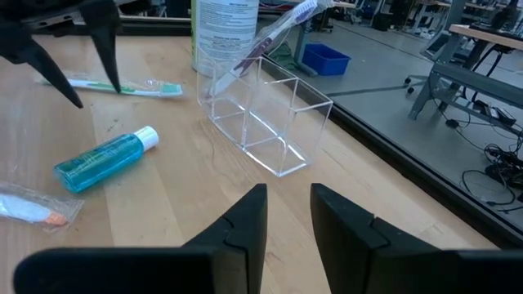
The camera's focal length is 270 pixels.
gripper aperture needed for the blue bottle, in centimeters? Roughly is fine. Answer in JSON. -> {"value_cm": 3}
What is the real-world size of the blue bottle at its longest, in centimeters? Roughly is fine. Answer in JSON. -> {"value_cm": 9}
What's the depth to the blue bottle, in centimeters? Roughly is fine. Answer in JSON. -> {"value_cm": 22}
